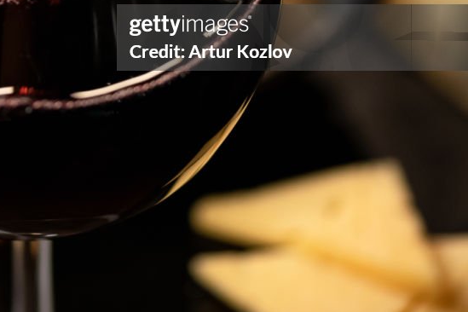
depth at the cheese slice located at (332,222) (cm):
43.2
